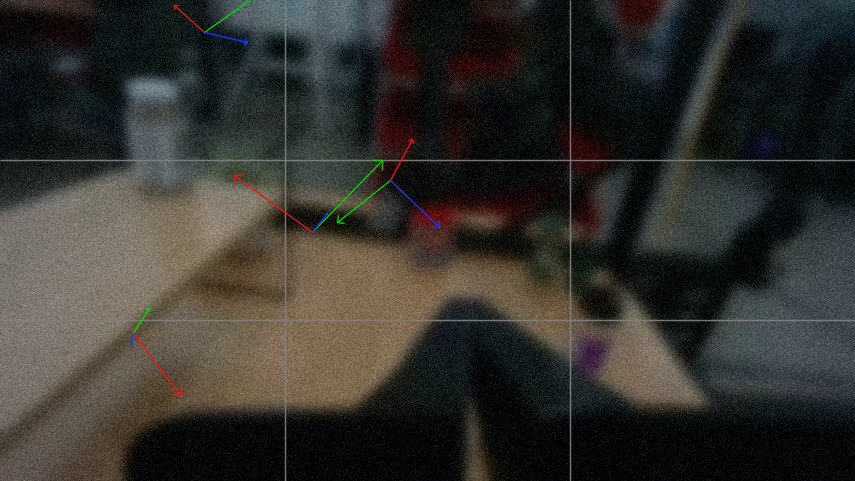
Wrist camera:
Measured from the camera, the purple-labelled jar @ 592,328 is 445 mm away.
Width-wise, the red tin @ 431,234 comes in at 70 mm.
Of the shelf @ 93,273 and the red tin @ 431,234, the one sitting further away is the red tin.
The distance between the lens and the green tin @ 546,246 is 658 mm.
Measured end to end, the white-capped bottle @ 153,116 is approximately 112 mm.
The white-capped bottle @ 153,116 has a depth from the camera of 414 mm.
